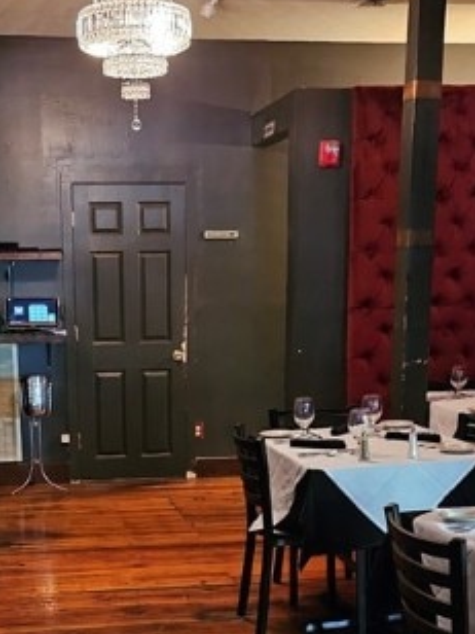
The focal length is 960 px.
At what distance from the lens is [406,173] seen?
18.1 ft

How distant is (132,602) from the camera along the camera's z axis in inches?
176

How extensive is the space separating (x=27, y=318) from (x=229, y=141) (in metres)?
2.05

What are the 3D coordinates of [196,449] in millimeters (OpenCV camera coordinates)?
(-323, 1051, 7630)

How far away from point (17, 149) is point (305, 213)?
2269 millimetres

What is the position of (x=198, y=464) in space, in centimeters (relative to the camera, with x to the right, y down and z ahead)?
(-31, 117, 762)

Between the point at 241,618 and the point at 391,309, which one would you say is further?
the point at 391,309

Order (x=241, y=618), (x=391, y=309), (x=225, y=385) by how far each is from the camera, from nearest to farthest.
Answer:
1. (x=241, y=618)
2. (x=391, y=309)
3. (x=225, y=385)

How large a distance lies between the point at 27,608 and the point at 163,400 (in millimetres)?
3259

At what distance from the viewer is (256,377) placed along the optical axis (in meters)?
7.75

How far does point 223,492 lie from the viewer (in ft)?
23.0

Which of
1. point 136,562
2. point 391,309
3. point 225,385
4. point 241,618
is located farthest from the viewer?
point 225,385

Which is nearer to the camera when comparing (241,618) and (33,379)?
(241,618)

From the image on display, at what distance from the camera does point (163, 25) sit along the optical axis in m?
4.80

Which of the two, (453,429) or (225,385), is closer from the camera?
(453,429)

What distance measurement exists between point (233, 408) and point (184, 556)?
8.27 ft

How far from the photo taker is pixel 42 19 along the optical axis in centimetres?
676

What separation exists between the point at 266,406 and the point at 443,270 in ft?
6.38

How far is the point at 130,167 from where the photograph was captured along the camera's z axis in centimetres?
754

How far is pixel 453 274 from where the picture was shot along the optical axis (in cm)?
646

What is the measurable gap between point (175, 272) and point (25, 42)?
197cm

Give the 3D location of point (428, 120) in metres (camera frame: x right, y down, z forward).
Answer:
(0.98, -0.99, 5.52)
